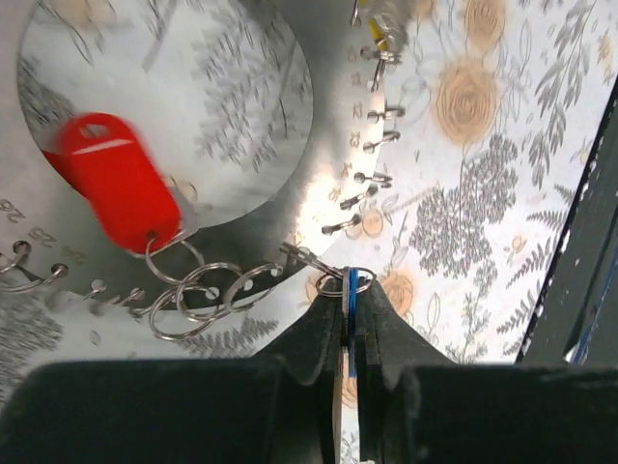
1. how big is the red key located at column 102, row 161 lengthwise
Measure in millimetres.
Around 48 mm
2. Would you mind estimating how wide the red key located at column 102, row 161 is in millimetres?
Around 21 mm
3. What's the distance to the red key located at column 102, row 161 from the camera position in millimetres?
Around 122 mm
